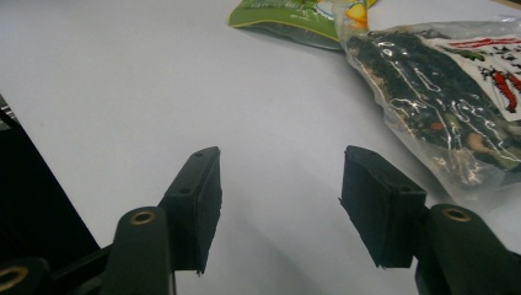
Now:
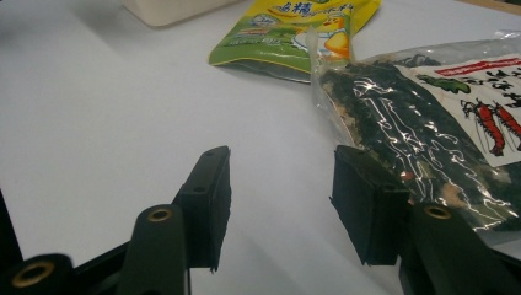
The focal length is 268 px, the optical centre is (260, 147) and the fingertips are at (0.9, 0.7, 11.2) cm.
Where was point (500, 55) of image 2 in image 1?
[501, 35]
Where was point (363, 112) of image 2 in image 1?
[391, 73]
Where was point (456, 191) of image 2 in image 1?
[480, 139]
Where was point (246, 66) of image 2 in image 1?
[269, 30]
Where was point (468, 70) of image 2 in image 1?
[477, 45]
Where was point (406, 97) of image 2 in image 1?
[430, 61]
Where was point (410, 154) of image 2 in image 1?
[439, 108]
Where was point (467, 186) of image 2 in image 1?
[490, 135]
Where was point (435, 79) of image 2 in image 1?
[452, 49]
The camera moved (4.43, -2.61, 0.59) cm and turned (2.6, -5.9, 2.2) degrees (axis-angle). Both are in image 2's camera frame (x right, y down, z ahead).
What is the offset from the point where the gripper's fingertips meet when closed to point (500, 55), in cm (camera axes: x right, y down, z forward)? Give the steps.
Same point in image 1: (501, 35)
Lens distortion: small
Corrected for the turn = (501, 35) rotated by (-2.6, 5.9, -2.2) degrees = (546, 28)
Disparity in x = 546 − 500 = 46 px
Pixels from centre = 546 − 260 = 286 px
Depth = (focal length × move right − pixels from centre × move ahead) ÷ disparity = (268 × 4.43 − 286 × 0.59) ÷ 46 = (1187.24 − 168.74) ÷ 46 = 1018.5 ÷ 46 = 22.1 cm
Right of the camera ≈ 20.0 cm
Down from the camera ≈ -7.6 cm
Offset = (right, down, depth) − fingertips = (20.0, -7.6, 22.1) − (0.9, 0.7, 11.2) = (19.1, -8.3, 10.9) cm
Between the fingers? no
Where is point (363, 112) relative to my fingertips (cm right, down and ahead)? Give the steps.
Same point in image 1: (391, 73)
Lens distortion: small
Corrected for the turn = (391, 73) rotated by (-2.6, 5.9, -2.2) degrees = (422, 76)
Disparity in x = 422 − 363 = 59 px
Pixels from centre = 422 − 260 = 162 px
Depth = (focal length × move right − pixels from centre × move ahead) ÷ disparity = (268 × 4.43 − 162 × 0.59) ÷ 59 = (1187.24 − 95.58) ÷ 59 = 1091.66 ÷ 59 = 18.5 cm
Right of the camera = (x − centre x) × depth ÷ focal length = (363 − 260) × 18.5 ÷ 268 = 7.1 cm
Down from the camera = (y − centre y) × depth ÷ focal length = (112 − 147) × 18.5 ÷ 268 = -2.4 cm
Offset = (right, down, depth) − fingertips = (7.1, -2.4, 18.5) − (0.9, 0.7, 11.2) = (6.2, -3.1, 7.3) cm
Between the fingers? no
